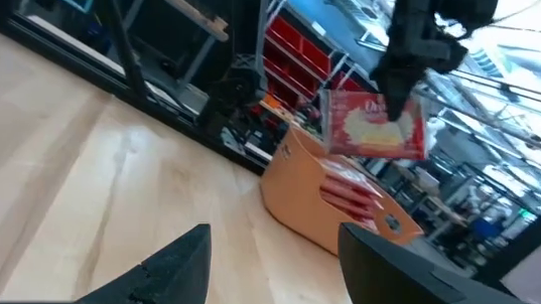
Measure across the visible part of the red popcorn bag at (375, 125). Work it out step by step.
Actual size ≈ 15.2 cm
Endpoints: (325, 121), (425, 129)
Size in the image = sqrt((425 - 325)^2 + (129 - 121)^2) = 100 px
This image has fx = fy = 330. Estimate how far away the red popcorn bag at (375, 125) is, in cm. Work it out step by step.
Depth = focal length * actual size / size in the image = 330 * 15.2 / 100 = 50.2 cm
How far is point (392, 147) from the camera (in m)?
0.492
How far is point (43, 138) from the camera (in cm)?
32.4
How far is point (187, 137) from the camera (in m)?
0.574
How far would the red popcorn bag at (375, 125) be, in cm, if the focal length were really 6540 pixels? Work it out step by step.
Depth = focal length * actual size / size in the image = 6540 * 15.2 / 100 = 994.1 cm
